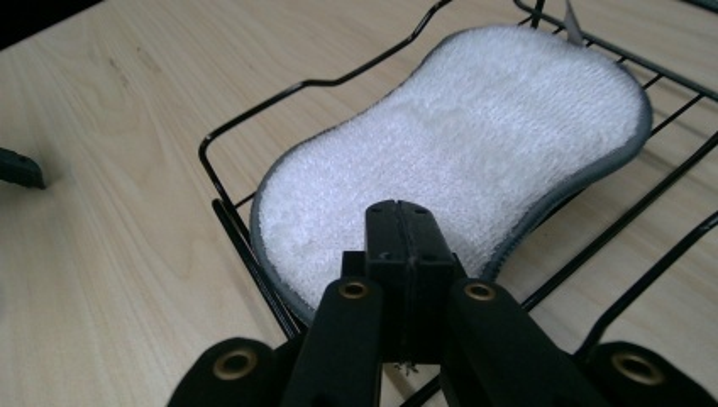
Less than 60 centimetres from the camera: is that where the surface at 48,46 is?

yes

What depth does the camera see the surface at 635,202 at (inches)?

~6.7 inches

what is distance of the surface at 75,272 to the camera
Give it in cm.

~20.0 centimetres

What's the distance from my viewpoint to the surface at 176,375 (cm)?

~16.2 centimetres

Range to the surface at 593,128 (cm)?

~13.7 centimetres

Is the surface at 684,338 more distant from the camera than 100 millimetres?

yes

